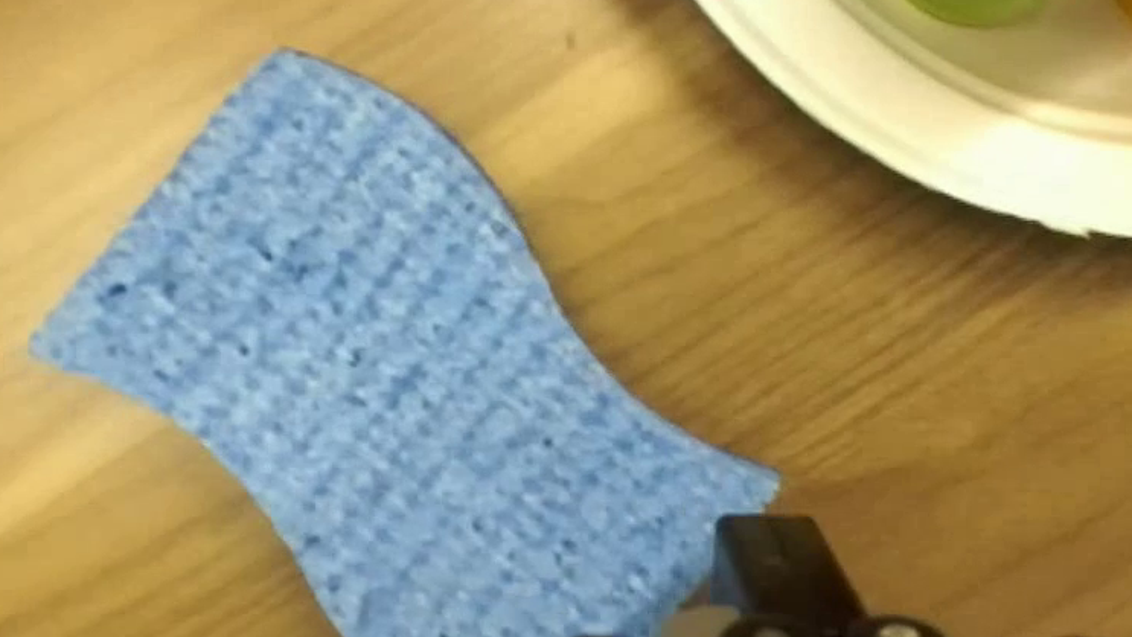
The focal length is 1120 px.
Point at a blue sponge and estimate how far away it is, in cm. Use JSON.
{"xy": [316, 307], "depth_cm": 18.7}
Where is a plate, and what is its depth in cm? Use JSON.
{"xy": [1082, 128], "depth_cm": 19.1}
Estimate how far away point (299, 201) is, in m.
0.19
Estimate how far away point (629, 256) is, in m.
0.20
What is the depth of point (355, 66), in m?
0.20
